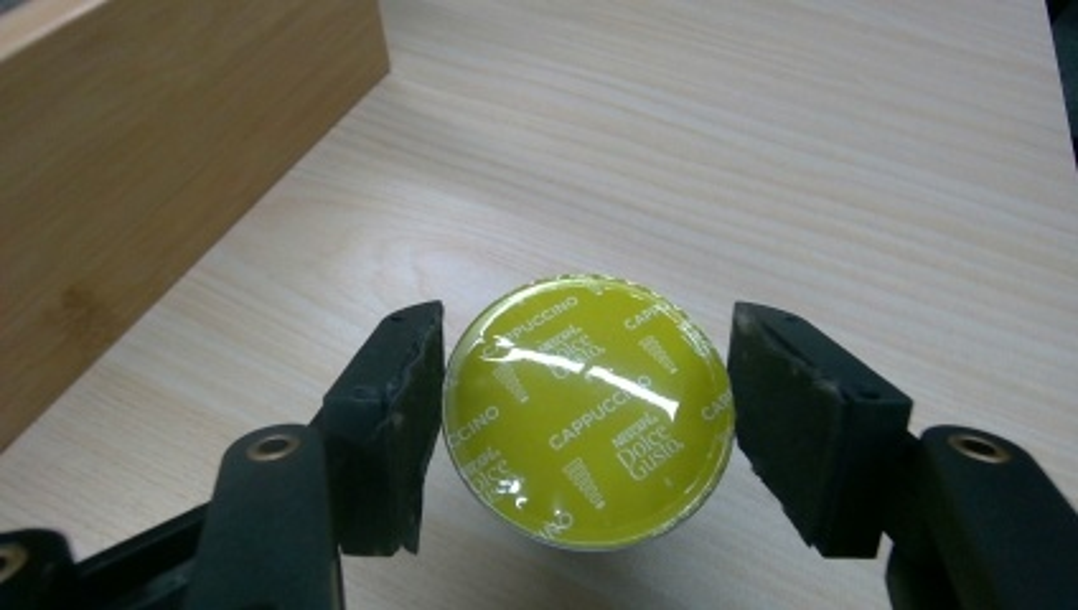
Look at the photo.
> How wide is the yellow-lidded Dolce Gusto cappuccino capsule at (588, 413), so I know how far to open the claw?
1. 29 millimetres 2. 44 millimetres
2
